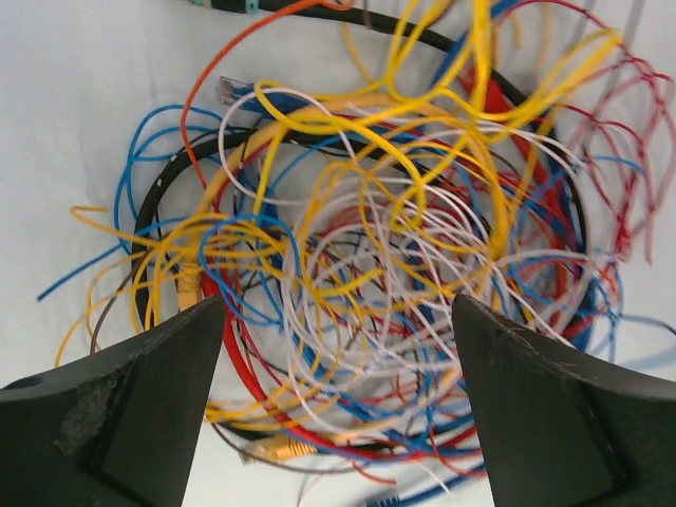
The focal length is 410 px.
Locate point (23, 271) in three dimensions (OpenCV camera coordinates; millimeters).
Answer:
(-152, 7, 195)

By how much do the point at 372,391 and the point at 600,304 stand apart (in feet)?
0.56

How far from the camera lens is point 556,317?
0.818 ft

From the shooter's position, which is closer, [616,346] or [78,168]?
[78,168]

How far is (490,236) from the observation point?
22.0 cm

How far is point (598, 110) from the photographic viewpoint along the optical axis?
24.9 centimetres

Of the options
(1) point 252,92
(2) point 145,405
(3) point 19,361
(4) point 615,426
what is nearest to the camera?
(4) point 615,426

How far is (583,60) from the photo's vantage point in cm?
23.9

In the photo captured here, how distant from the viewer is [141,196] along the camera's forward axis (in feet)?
0.65

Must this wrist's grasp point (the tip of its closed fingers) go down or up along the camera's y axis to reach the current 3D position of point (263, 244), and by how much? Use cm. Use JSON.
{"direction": "up", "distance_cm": 2.4}

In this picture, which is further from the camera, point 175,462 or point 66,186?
point 66,186

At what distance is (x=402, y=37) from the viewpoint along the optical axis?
0.21 metres

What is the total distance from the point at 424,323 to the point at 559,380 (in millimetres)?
146

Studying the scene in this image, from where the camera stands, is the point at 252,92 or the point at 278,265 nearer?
the point at 252,92

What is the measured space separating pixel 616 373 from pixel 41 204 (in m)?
0.23

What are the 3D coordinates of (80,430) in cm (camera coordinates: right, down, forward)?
(-4.3, 2.9, 6.8)

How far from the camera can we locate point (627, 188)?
0.873ft

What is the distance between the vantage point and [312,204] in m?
0.19

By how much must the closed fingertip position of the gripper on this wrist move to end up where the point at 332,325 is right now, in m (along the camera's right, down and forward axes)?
(-0.003, 0.020, 0.078)

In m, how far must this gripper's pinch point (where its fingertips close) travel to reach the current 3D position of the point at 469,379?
0.05

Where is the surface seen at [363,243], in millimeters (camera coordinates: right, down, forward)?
(12, -7, 217)

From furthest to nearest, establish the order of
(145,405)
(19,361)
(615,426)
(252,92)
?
(19,361)
(252,92)
(145,405)
(615,426)

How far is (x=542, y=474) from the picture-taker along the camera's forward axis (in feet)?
0.28

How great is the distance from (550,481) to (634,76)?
268mm

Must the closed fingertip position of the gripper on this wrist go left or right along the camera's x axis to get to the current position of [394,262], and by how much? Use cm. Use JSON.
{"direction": "right", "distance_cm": 3.0}

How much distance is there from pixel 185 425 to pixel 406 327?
0.14 m

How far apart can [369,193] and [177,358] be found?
0.12m
